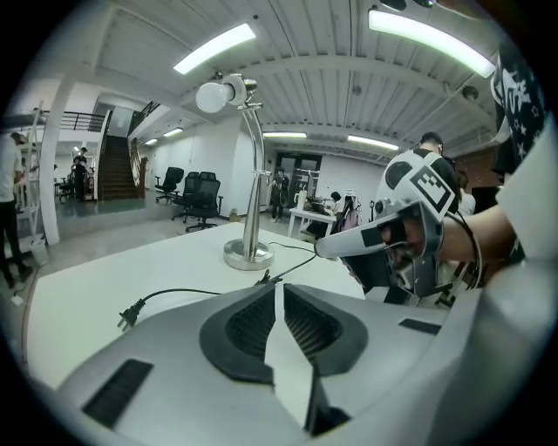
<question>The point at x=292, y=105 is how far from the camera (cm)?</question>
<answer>227.7 centimeters or so.</answer>
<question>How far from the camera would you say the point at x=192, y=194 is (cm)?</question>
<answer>Close to 232.0 centimeters.</answer>
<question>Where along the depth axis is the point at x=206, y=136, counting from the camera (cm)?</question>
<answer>314.1 centimeters or so.</answer>
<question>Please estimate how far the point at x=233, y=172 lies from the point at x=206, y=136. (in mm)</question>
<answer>approx 1603 millimeters</answer>
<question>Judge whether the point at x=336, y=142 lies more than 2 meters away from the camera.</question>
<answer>Yes.</answer>
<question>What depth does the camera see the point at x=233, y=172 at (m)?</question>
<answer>It's about 3.078 meters away.</answer>
